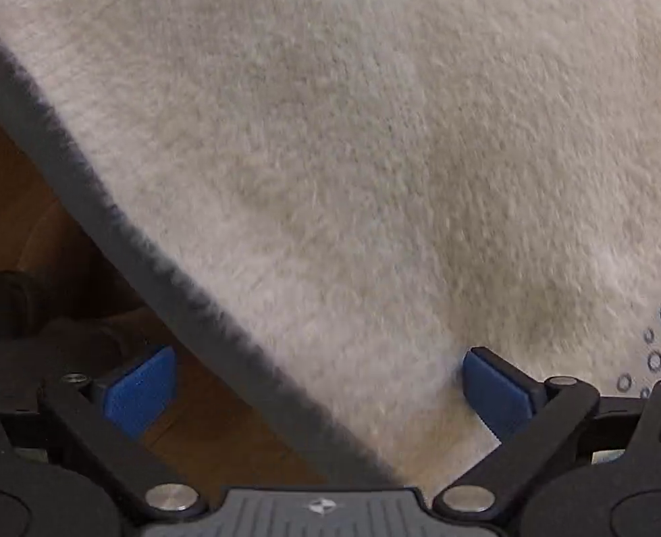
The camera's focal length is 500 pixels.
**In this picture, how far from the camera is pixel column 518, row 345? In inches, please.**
6.1 in

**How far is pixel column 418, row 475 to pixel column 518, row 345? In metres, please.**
0.052 m

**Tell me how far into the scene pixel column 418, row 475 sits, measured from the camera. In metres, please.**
0.147 m

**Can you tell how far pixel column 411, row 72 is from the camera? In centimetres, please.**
16.6 cm

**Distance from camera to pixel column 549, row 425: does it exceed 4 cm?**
yes

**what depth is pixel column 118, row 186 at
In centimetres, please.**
15.4 cm

